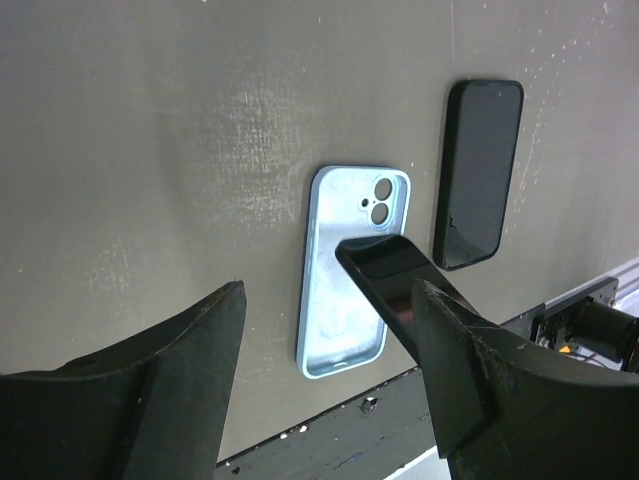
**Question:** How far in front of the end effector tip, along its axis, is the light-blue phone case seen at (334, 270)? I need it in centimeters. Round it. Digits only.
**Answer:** 8

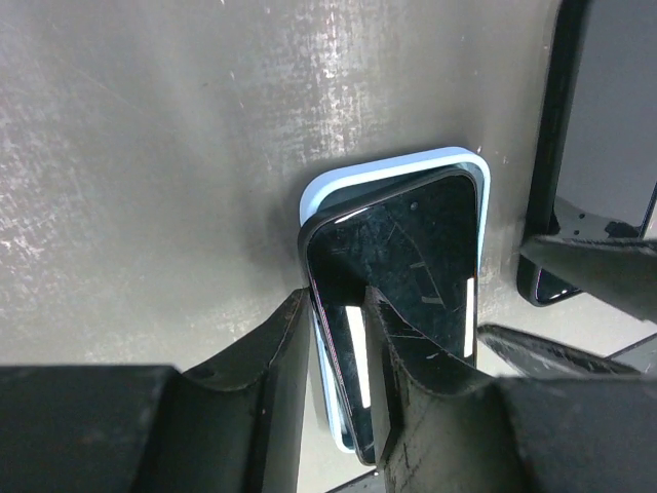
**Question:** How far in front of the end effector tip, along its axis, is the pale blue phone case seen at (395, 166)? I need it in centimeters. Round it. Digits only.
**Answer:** 3

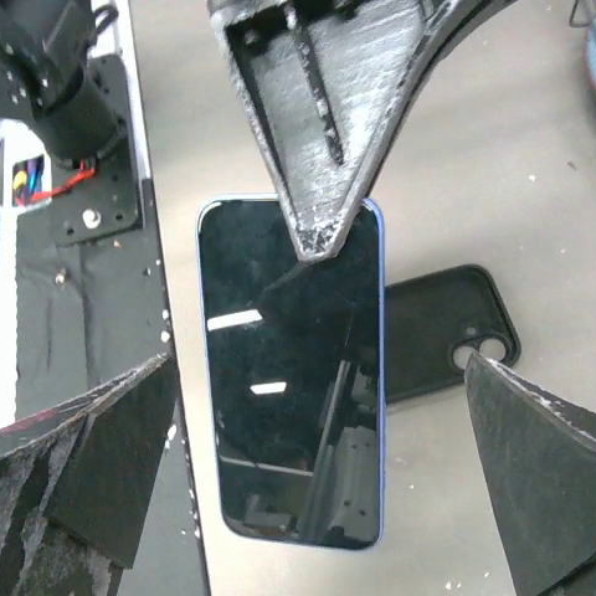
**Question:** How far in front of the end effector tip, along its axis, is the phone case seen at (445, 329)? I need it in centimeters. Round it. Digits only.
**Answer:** 11

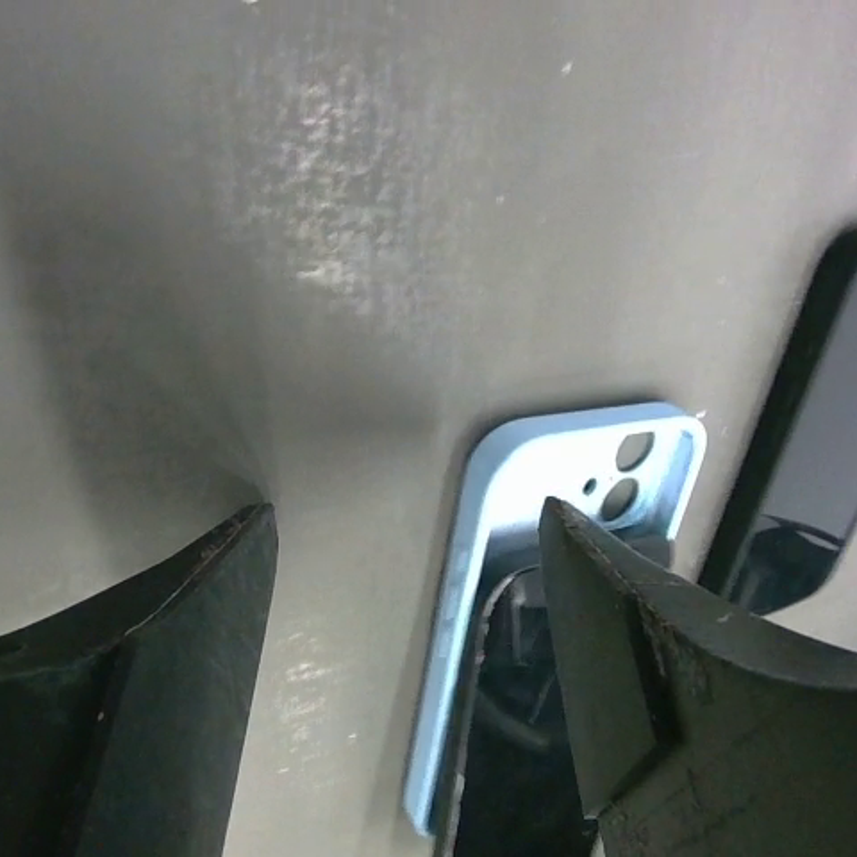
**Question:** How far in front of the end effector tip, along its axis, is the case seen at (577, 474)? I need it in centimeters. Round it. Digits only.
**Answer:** 3

